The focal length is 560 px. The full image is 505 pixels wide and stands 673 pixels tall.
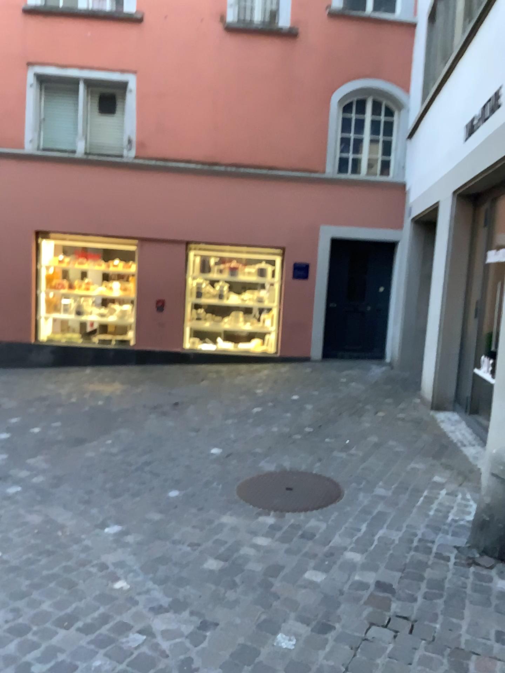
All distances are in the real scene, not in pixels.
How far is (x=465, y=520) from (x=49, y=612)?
7.68 ft

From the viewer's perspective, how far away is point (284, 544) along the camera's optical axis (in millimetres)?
3031

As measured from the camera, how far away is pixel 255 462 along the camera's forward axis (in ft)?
14.5

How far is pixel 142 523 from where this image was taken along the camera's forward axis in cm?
330

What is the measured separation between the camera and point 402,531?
10.5ft

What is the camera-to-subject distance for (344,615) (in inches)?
93.4

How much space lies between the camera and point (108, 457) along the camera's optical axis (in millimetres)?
4523

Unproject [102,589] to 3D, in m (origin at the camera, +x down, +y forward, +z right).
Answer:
(1.18, 2.55, -0.68)

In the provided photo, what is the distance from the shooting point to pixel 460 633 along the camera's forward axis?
225 centimetres

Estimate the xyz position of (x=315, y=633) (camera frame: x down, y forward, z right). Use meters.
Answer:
(1.22, 2.25, 0.26)

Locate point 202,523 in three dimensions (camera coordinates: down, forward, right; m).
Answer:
(1.14, 3.30, -0.29)

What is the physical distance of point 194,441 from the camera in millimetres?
4977

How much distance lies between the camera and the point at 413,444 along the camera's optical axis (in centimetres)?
494

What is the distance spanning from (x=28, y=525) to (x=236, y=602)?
1.47m
